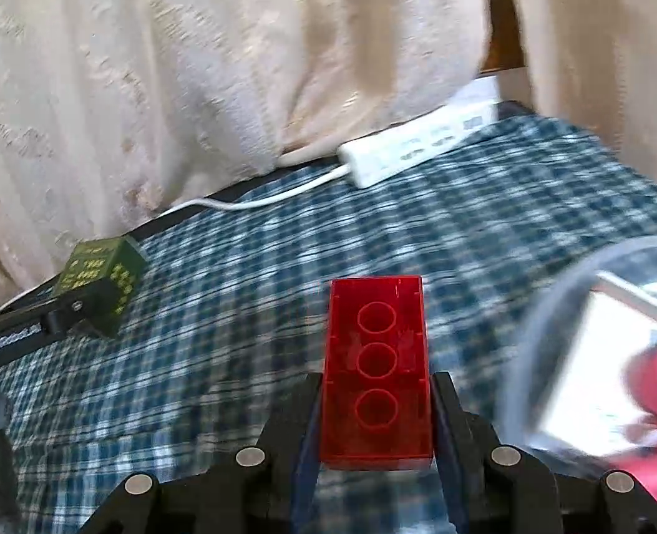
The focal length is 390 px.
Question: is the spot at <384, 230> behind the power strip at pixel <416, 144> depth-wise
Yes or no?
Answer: no

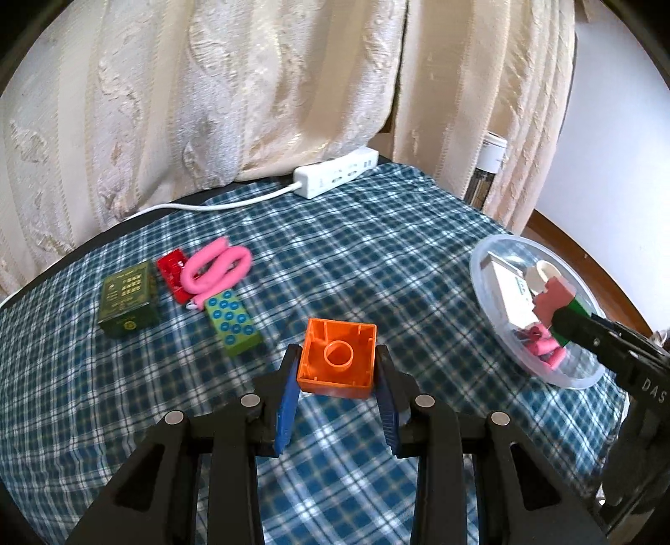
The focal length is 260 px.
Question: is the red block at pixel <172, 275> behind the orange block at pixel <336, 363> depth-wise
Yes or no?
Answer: yes

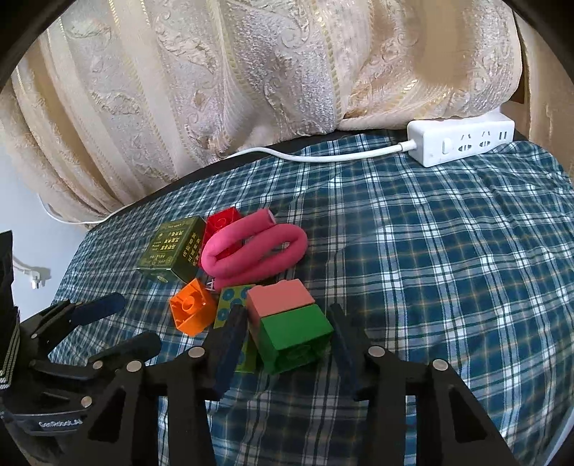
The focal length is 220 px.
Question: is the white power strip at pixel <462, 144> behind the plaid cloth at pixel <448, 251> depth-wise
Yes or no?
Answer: yes

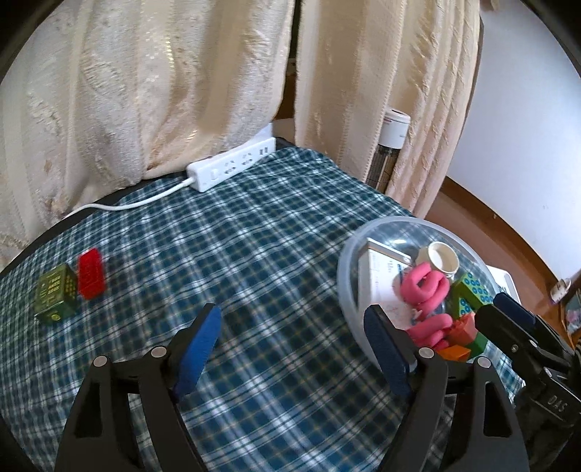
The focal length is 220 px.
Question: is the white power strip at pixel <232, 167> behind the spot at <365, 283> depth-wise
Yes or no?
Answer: yes

